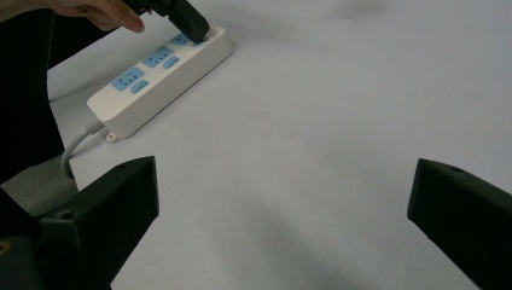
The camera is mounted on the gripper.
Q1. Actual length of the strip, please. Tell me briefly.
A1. My estimate is 16.0 centimeters.

